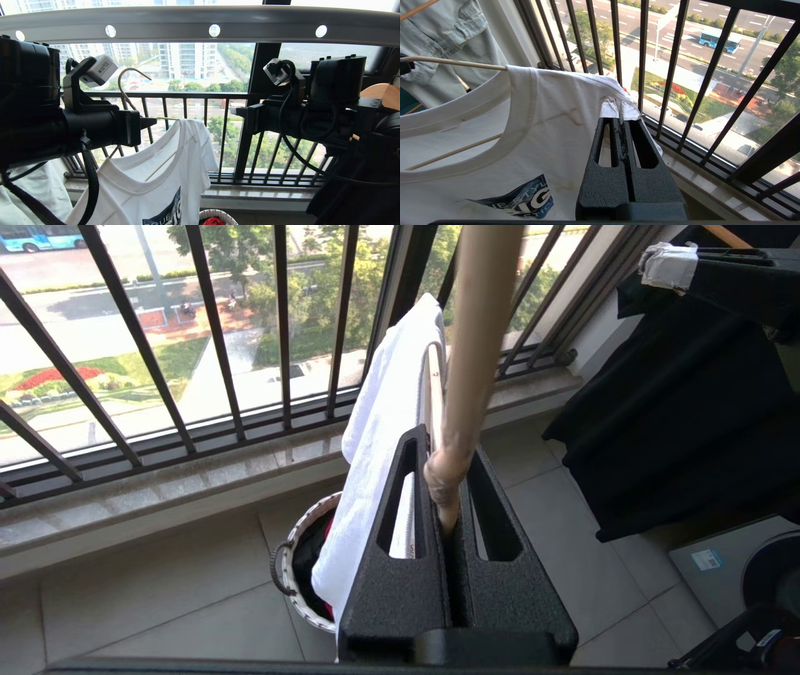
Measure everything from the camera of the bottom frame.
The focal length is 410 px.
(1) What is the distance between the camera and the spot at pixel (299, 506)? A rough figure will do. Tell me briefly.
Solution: Somewhere near 118 centimetres.
